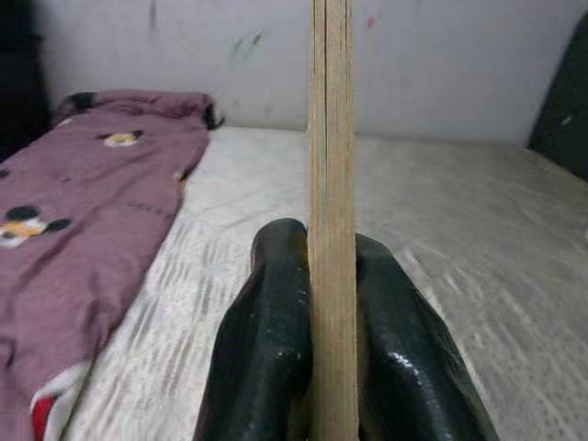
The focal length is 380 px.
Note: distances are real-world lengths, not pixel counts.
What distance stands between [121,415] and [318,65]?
472 millimetres

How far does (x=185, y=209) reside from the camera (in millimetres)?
825

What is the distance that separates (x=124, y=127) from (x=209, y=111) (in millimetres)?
273

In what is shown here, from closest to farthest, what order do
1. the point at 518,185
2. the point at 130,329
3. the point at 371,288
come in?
1. the point at 371,288
2. the point at 130,329
3. the point at 518,185

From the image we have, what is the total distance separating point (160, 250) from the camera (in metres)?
0.690

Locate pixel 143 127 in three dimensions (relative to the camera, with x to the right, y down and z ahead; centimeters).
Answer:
(-47.1, -28.8, 115.0)

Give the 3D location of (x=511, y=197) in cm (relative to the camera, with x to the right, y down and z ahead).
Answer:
(60.5, -6.5, 103.7)

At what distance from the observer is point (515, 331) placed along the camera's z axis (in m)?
0.586

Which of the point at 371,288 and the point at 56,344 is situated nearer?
the point at 371,288

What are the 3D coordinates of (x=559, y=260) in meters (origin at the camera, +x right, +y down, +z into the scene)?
(0.556, 0.084, 0.776)

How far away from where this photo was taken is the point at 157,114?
4.027 feet

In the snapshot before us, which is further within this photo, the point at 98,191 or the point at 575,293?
the point at 98,191

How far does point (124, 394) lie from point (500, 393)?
47.5 cm

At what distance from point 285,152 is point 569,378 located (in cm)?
89.8

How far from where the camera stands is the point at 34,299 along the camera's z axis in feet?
1.713

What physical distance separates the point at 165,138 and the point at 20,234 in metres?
0.521

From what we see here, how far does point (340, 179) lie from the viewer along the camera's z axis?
0.071 meters

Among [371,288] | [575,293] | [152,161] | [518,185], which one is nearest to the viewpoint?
[371,288]

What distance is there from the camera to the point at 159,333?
0.526m

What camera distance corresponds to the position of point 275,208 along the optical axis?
0.860m

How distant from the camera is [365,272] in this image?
0.238 ft

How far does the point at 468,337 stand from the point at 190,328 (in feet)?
1.366
